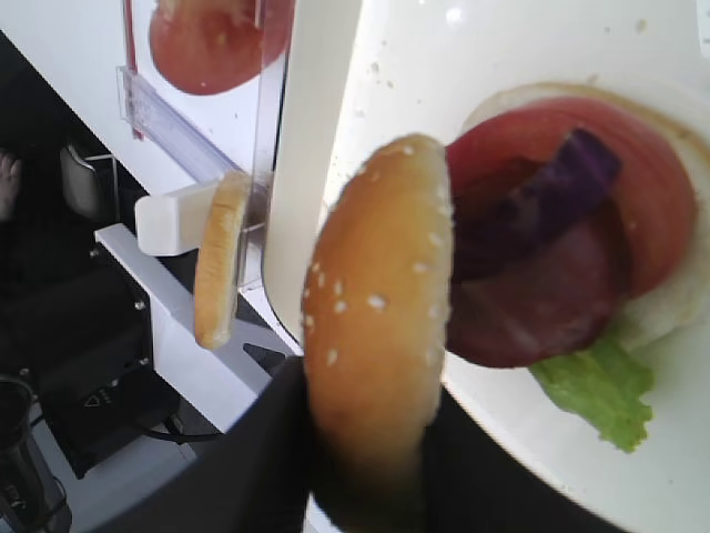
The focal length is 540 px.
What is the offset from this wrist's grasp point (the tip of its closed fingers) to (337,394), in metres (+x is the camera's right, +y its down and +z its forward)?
(-0.003, -0.011, -0.036)

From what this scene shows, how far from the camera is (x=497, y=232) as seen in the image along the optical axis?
5.47 inches

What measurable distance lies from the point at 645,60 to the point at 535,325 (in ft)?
0.24

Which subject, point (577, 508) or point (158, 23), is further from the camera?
point (158, 23)

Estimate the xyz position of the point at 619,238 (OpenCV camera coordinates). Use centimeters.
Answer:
(6.3, -0.3, 13.1)

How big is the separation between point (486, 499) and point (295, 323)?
21.4cm

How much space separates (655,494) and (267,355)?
34.2 cm

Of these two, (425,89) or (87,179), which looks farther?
(87,179)

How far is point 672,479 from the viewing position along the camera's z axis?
6.86 inches

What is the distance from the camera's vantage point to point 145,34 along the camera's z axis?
33.1 centimetres

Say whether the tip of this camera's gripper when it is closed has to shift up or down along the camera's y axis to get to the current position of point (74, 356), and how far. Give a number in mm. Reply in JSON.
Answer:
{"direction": "down", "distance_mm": 47}

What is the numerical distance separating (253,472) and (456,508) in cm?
2.7

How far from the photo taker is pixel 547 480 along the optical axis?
0.706 feet

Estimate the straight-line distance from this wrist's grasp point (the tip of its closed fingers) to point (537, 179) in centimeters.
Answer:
6.7

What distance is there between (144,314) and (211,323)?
219 mm

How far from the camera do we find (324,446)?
0.09 metres

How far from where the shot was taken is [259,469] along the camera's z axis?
7.5 centimetres

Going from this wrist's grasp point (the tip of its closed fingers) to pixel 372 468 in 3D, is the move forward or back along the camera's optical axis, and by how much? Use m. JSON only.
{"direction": "back", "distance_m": 0.034}

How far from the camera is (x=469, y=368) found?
0.737 feet

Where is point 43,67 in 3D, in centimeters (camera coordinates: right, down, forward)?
(-28.5, -16.5, 49.5)

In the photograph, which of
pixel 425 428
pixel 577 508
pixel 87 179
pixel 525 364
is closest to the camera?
pixel 577 508

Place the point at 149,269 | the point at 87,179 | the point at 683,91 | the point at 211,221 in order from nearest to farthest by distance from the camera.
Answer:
the point at 683,91 < the point at 211,221 < the point at 149,269 < the point at 87,179

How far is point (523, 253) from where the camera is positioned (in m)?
0.14

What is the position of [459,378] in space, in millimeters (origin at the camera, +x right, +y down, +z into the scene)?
(43, 55, 231)

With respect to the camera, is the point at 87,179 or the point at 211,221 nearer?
the point at 211,221

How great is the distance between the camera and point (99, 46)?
386 millimetres
